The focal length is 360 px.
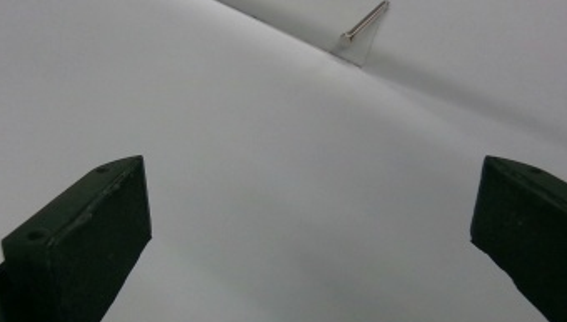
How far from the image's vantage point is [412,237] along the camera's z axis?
16.9 centimetres

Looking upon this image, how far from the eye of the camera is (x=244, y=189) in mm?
177

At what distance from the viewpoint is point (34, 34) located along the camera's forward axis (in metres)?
0.228

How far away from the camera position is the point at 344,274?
0.159 meters

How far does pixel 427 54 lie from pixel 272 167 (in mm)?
134

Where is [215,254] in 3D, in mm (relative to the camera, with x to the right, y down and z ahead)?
(-30, 41, 161)

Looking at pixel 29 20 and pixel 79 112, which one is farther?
pixel 29 20

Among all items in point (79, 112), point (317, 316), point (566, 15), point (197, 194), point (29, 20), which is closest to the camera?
point (317, 316)

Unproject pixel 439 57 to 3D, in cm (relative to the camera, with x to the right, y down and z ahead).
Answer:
(10.2, -6.8, 23.4)

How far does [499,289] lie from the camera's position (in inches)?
6.24

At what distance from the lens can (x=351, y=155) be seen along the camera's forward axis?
0.191 metres

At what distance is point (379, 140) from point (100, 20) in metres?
0.198

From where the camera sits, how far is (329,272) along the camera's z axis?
0.522 ft

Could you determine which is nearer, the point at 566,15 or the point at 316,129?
the point at 316,129

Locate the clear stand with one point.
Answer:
[361,32]

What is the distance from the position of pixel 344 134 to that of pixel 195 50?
10.8cm

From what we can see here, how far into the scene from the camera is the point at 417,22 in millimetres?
252

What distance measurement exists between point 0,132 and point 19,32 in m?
0.083
